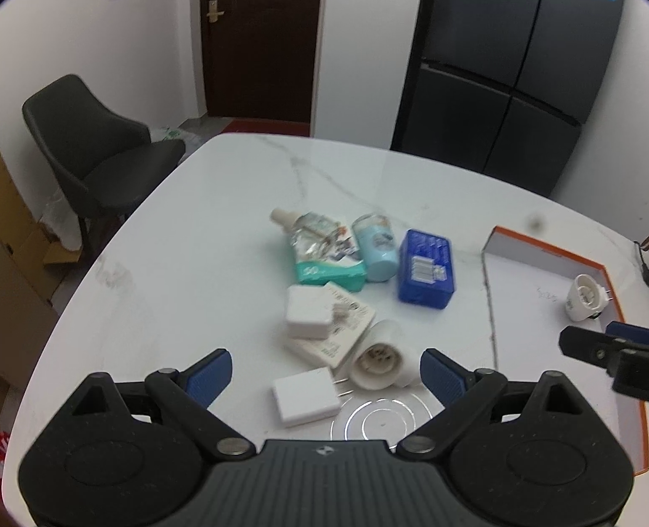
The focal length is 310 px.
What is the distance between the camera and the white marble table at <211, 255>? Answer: 36.4 centimeters
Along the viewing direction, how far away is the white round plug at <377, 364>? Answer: 25.8 centimeters
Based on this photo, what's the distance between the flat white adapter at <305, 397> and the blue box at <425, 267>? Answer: 19.0 centimeters
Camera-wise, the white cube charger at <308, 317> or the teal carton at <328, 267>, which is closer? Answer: the white cube charger
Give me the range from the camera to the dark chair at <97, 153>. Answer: 96.8 centimeters
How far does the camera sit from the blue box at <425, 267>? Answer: 33.4 centimeters
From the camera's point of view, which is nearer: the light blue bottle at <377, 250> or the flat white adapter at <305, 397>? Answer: the flat white adapter
